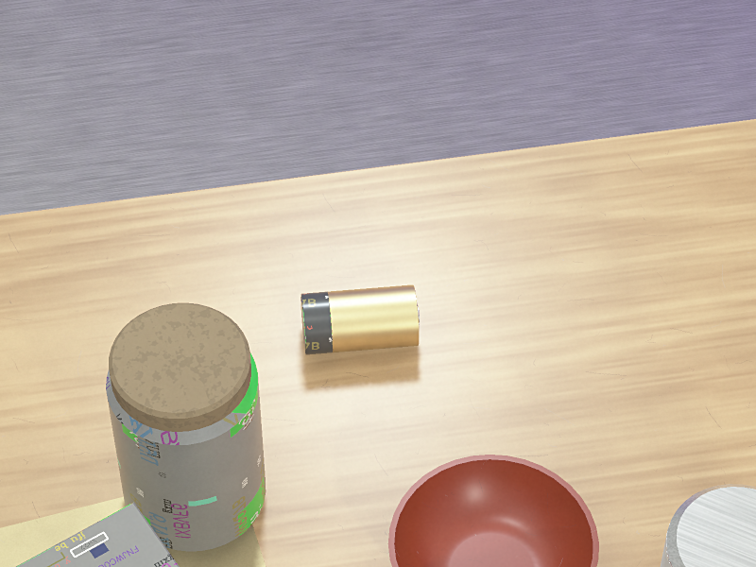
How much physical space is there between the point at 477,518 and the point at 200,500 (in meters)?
0.147

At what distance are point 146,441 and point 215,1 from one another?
159.1cm

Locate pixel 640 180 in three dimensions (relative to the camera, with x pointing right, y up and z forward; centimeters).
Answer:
(15.0, 5.9, 130.0)

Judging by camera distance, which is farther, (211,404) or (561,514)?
(561,514)

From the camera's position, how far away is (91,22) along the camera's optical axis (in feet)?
8.493

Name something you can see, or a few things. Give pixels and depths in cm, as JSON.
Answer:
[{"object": "jar", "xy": [187, 424], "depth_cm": 105.8}]

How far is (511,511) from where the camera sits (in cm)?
115.7

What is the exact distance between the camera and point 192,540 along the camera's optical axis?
113.6cm

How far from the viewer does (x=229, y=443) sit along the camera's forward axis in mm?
1080

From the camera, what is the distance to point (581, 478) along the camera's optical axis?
1179 millimetres

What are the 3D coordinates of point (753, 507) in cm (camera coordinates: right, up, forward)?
(17.0, -10.1, 102.6)

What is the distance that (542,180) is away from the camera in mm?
1300

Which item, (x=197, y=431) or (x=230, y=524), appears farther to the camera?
(x=230, y=524)

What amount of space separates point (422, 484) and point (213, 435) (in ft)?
0.417

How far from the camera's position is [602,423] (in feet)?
3.934

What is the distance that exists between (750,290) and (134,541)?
0.431 meters

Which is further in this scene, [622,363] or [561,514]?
[622,363]

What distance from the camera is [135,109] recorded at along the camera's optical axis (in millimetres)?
2509
